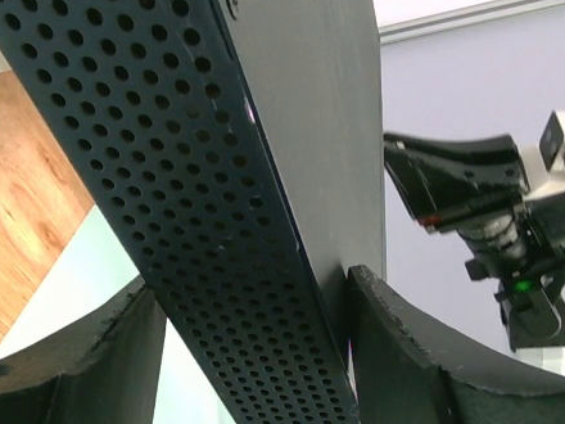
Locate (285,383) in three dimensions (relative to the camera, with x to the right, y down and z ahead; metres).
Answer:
(0.001, 0.046, 0.135)

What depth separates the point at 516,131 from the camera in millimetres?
908

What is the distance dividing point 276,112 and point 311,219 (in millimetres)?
27

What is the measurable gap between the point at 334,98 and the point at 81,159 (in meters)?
0.10

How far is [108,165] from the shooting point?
0.10 m

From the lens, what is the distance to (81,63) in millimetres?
83

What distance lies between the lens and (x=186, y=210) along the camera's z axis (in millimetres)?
101

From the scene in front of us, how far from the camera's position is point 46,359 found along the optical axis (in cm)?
8.0

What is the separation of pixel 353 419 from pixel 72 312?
0.38m

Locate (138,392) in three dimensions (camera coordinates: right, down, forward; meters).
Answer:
(-0.031, 0.039, 0.107)

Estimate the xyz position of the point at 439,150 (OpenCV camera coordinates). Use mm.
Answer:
(136, -53, 440)

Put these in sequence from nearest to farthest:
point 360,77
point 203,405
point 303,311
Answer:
point 303,311
point 360,77
point 203,405

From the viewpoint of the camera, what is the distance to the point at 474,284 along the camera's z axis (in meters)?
0.91

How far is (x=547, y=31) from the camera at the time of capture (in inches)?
35.35

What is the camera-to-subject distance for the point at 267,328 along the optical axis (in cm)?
12.3

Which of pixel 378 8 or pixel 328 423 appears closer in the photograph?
pixel 328 423

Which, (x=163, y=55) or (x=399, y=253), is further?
(x=399, y=253)

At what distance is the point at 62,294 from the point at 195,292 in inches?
14.65

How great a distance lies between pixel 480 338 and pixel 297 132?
2.898 feet

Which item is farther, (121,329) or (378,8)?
(378,8)

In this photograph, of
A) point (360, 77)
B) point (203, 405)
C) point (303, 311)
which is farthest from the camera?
point (203, 405)

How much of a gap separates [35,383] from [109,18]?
5.5 centimetres

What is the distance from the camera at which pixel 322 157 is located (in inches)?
5.36
